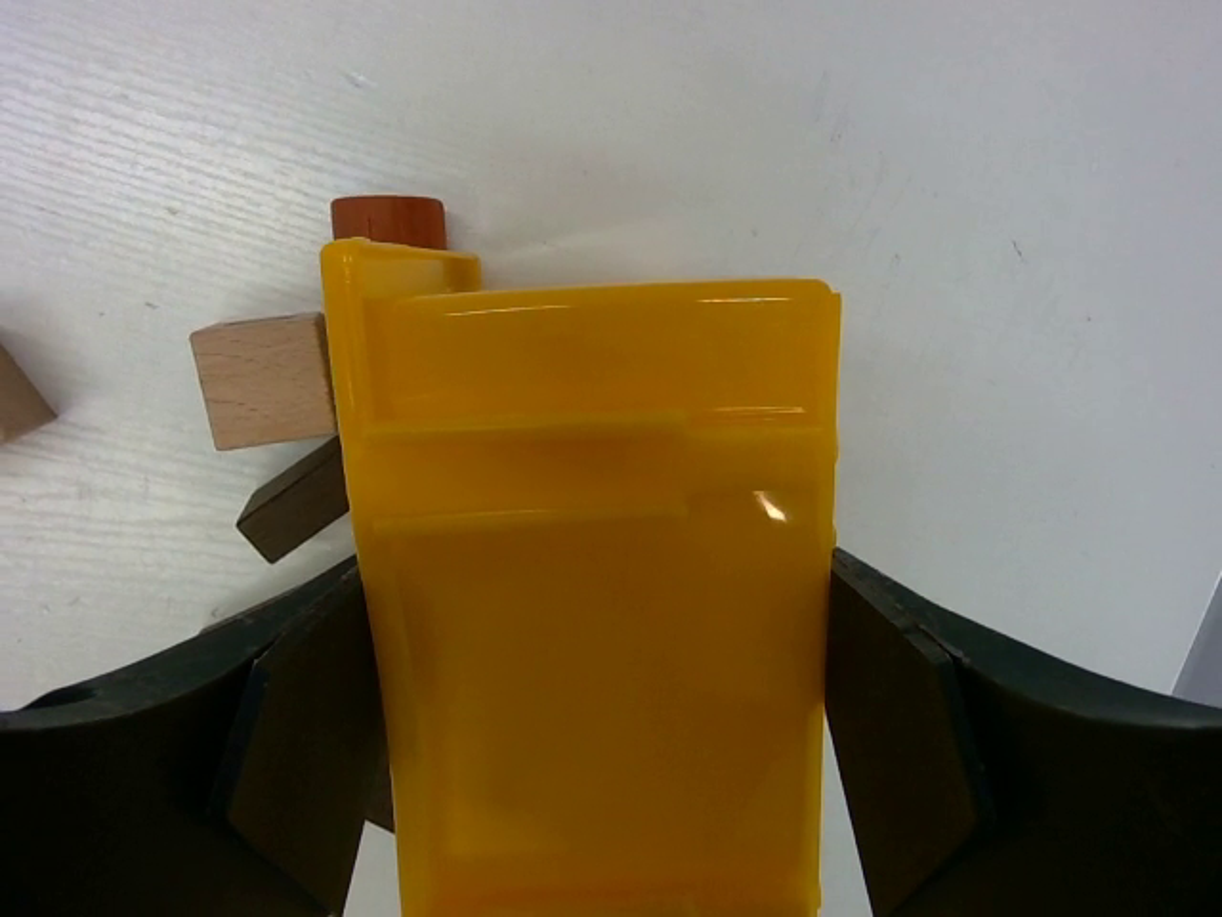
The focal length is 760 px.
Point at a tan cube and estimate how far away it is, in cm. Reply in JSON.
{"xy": [264, 371], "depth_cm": 18.6}
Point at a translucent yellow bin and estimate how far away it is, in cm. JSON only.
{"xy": [592, 469], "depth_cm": 11.8}
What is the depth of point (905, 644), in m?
0.10
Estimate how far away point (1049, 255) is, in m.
0.28
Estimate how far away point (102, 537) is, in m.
0.21
